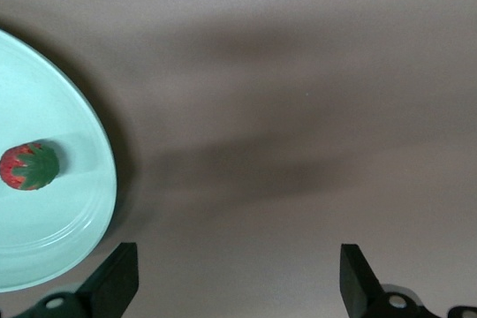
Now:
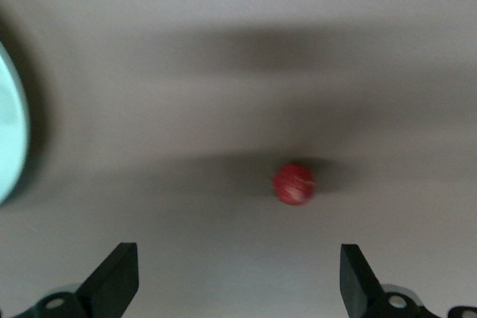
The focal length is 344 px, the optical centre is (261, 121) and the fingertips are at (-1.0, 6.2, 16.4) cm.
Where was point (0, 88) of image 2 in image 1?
[79, 137]
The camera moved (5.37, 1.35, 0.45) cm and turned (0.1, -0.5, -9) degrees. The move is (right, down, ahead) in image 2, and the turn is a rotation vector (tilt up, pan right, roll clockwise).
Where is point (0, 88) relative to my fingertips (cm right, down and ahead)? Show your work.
Same point in image 1: (79, 137)
Lens distortion: small
Corrected for the turn = (79, 137) rotated by (-0.1, 0.5, 9) degrees = (83, 109)
Parallax in x = 83 - 0 = 83 px
Pixels from centre = 83 - 261 = -178 px
Depth = (focal length × move right - pixels from centre × move ahead) / parallax = (344 × 5.37 - (-178) × 0.45) / 83 = (1847.28 - (-80.1)) / 83 = 1927.38 / 83 = 23.2 cm
Right of the camera ≈ -17.8 cm
Down from the camera ≈ -2.2 cm
From the fingertips = (right, down, depth) - fingertips = (-17.8, -2.2, 23.2) - (-1.0, 6.2, 16.4) = (-16.8, -8.4, 6.8) cm
Between the fingers? no
